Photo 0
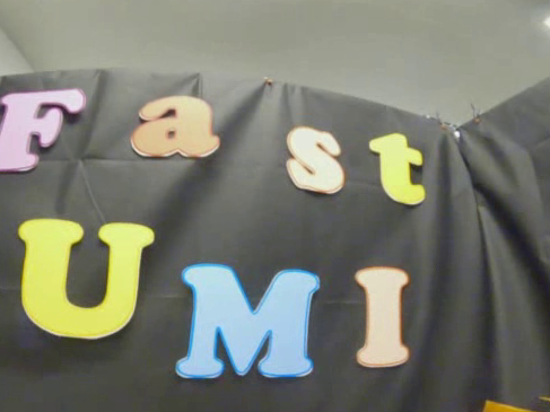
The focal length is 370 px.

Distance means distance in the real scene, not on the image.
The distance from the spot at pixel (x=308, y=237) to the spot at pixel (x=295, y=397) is 40.8 centimeters.
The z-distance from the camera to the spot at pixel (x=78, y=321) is 60.4 centimeters.
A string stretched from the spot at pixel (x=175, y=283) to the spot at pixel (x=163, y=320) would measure 8.9 centimeters.
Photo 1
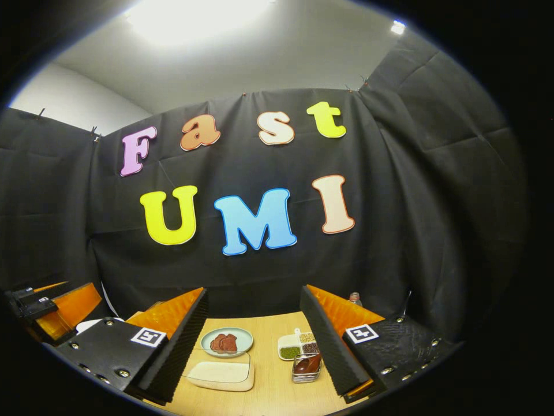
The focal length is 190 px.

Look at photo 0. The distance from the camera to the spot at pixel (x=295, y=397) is 69.0 centimeters.
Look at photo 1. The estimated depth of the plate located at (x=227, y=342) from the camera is 49.8 centimeters.
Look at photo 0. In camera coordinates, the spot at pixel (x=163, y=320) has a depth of 66.2 centimeters.
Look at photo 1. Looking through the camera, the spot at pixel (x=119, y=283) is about 68.2 centimeters away.
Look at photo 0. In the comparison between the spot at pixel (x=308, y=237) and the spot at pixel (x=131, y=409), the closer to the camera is the spot at pixel (x=131, y=409).
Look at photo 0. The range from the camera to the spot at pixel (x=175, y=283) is 69.9 centimeters.
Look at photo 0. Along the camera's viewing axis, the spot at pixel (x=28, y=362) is 53.5 centimeters out.
